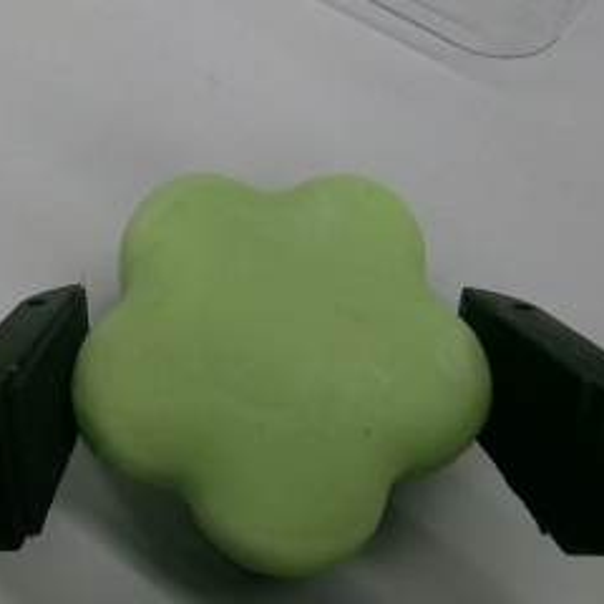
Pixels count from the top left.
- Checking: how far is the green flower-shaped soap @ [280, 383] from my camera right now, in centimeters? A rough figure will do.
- The range from the camera to the green flower-shaped soap @ [280, 383] is 7 cm.
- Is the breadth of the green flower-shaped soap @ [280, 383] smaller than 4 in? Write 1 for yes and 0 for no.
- 1
